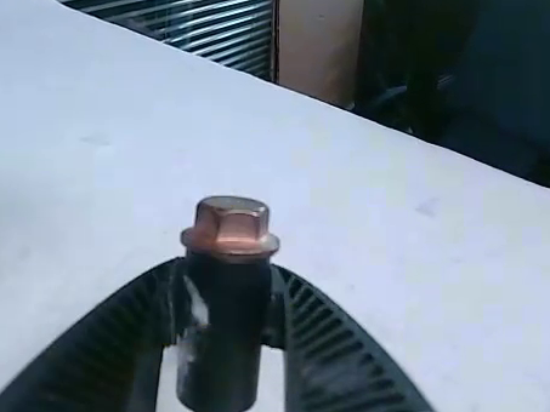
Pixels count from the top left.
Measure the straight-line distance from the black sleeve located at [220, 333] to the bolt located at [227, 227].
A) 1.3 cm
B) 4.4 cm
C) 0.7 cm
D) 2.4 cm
D
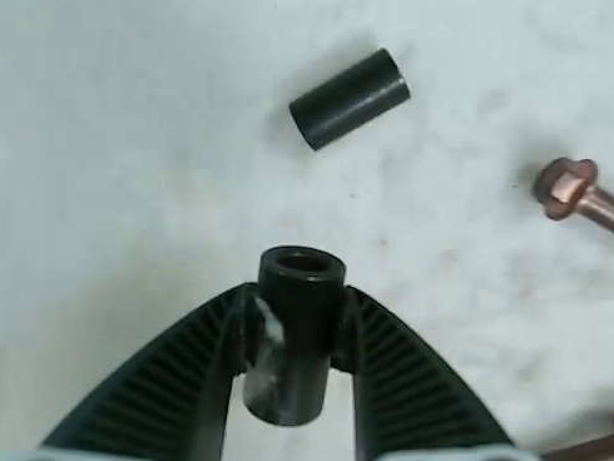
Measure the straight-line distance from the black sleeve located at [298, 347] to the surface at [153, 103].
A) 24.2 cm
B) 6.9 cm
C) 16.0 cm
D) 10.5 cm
D
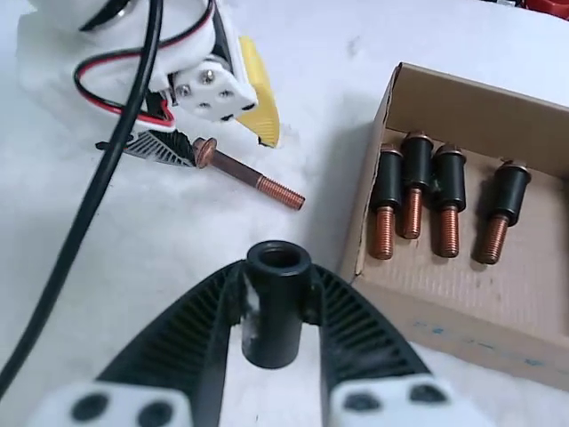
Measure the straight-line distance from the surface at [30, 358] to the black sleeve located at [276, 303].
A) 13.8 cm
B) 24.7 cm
A
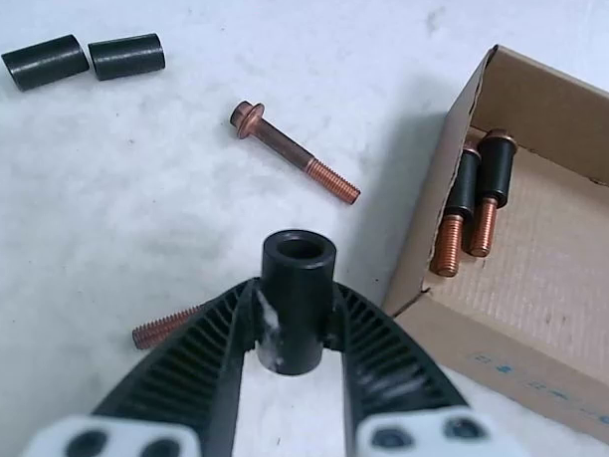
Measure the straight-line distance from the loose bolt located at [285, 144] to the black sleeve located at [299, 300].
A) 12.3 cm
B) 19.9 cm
A
